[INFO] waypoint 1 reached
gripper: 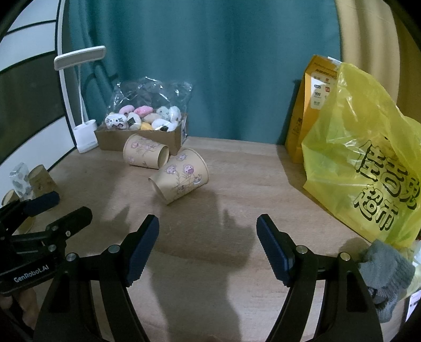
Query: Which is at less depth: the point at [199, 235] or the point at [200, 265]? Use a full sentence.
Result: Weighing the point at [199, 235] against the point at [200, 265] for camera distance, the nearer is the point at [200, 265].
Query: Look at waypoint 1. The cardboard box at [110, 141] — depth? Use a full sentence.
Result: The cardboard box at [110, 141] lies at roughly 0.381 metres from the camera.
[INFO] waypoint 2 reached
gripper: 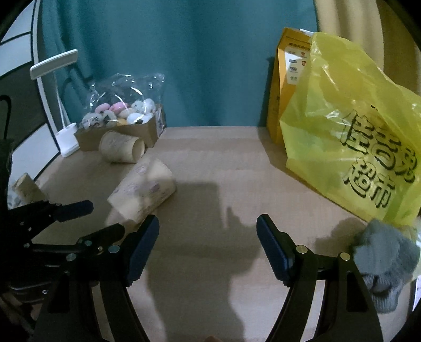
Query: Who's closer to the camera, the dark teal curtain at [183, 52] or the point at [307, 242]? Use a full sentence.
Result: Checking the dark teal curtain at [183, 52] against the point at [307, 242], the one with less depth is the point at [307, 242].
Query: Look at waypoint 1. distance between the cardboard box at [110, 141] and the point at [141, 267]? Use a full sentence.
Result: A string stretched from the cardboard box at [110, 141] to the point at [141, 267] would measure 0.409 metres.
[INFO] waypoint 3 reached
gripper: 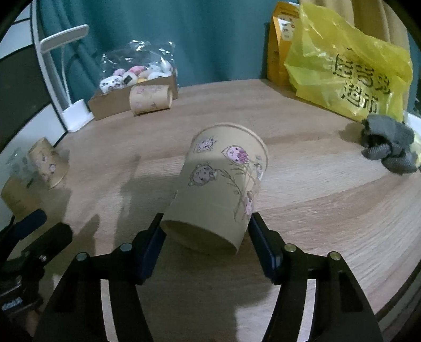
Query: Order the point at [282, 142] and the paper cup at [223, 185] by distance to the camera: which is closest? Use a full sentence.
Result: The point at [282, 142] and the paper cup at [223, 185] differ in depth, and the closer of them is the paper cup at [223, 185].
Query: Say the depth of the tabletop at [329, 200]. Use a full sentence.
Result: The picture puts the tabletop at [329, 200] at a depth of 0.138 metres.
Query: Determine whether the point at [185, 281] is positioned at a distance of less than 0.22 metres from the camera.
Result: Yes
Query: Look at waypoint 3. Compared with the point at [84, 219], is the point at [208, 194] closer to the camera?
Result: Yes
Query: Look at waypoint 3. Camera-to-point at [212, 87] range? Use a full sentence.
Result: The camera is separated from the point at [212, 87] by 0.414 metres.
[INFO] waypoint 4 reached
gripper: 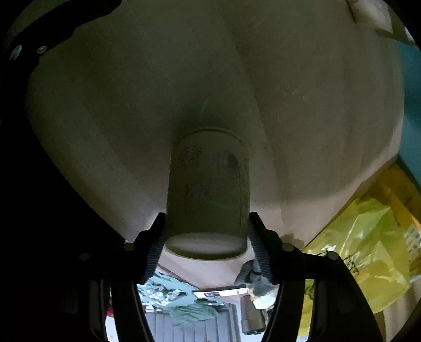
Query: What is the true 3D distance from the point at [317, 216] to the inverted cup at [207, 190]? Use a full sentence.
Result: The direct distance between the point at [317, 216] and the inverted cup at [207, 190] works out to 0.244 metres.
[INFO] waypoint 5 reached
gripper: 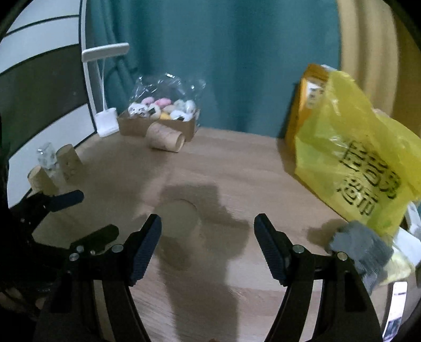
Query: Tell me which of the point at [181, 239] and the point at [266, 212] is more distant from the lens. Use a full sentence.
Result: Of the point at [181, 239] and the point at [266, 212], the camera is farther from the point at [266, 212].
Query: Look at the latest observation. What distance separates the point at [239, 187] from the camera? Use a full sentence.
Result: The picture puts the point at [239, 187] at a depth of 0.319 metres.
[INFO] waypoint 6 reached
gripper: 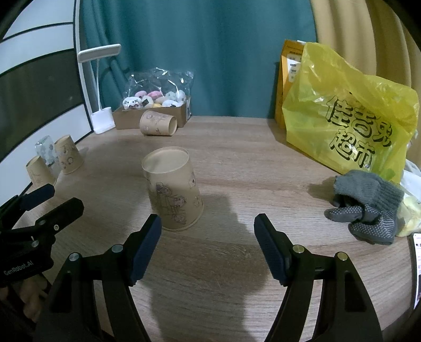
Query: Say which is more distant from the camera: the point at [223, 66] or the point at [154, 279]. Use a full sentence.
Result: Depth comparison of the point at [223, 66] and the point at [154, 279]: the farther is the point at [223, 66].
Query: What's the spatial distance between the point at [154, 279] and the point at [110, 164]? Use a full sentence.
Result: Measured in 3D, the distance from the point at [154, 279] to the point at [110, 164] is 0.279 metres.
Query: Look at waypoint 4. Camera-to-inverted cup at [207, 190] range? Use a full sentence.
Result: Seen from the camera, the inverted cup at [207, 190] lies at a depth of 0.091 metres.
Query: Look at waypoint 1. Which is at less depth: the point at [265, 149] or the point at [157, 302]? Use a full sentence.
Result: Checking the point at [265, 149] against the point at [157, 302], the one with less depth is the point at [157, 302].
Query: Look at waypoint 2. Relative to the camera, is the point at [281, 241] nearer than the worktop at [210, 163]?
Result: Yes
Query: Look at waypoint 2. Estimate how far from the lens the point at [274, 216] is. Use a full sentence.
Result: The range from the camera to the point at [274, 216] is 0.204 metres.
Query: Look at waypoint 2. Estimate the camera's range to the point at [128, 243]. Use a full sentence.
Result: As far as I can tell, the point at [128, 243] is 0.075 metres from the camera.
